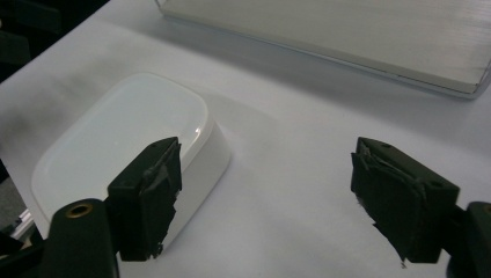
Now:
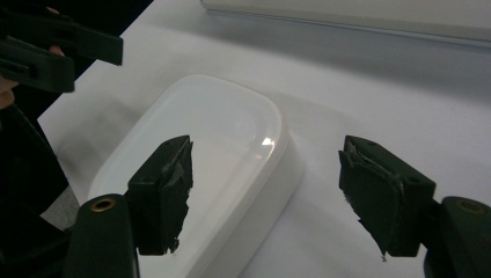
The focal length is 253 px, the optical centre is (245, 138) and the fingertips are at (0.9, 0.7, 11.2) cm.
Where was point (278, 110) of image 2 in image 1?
[206, 106]
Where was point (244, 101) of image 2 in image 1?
[181, 97]
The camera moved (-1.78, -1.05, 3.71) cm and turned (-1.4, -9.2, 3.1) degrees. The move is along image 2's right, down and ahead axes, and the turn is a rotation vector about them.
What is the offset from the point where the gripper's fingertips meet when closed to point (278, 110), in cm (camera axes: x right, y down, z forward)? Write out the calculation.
In image 1: (206, 106)
Lens distortion: small
With the camera's turn undone = (206, 106) rotated by (1.4, 9.2, -3.1) degrees = (245, 101)
Shift in x = 245 − 278 = -33 px
Pixels from centre = 245 − 245 = 0 px
Depth = (focal length × move right − pixels from centre × move ahead) / shift = (253 × (-1.78) − 0 × 3.71) / (-33) = (-450.34 − 0) / (-33) = -450.34 / (-33) = 13.6 cm
Right of the camera = (x − centre x) × depth / focal length = (278 − 245) × 13.6 / 253 = 1.8 cm
Down from the camera = (y − centre y) × depth / focal length = (110 − 138) × 13.6 / 253 = -1.5 cm
From the fingertips = (right, down, depth) − fingertips = (1.8, -1.5, 13.6) − (0.9, 0.7, 11.2) = (0.9, -2.2, 2.4) cm
Would closing now pinch that exact spot? no
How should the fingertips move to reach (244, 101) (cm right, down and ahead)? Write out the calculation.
In image 1: (181, 97)
Lens distortion: small
With the camera's turn undone = (181, 97) rotated by (1.4, 9.2, -3.1) degrees = (220, 94)
Shift in x = 220 − 244 = -24 px
Pixels from centre = 220 − 245 = -25 px
Depth = (focal length × move right − pixels from centre × move ahead) / shift = (253 × (-1.78) − (-25) × 3.71) / (-24) = (-450.34 − (-92.75)) / (-24) = -357.59 / (-24) = 14.9 cm
Right of the camera = (x − centre x) × depth / focal length = (244 − 245) × 14.9 / 253 = -0.1 cm
Down from the camera = (y − centre y) × depth / focal length = (101 − 138) × 14.9 / 253 = -2.2 cm
From the fingertips = (right, down, depth) − fingertips = (-0.1, -2.2, 14.9) − (0.9, 0.7, 11.2) = (-1.0, -2.9, 3.7) cm
Would closing now pinch that exact spot? no
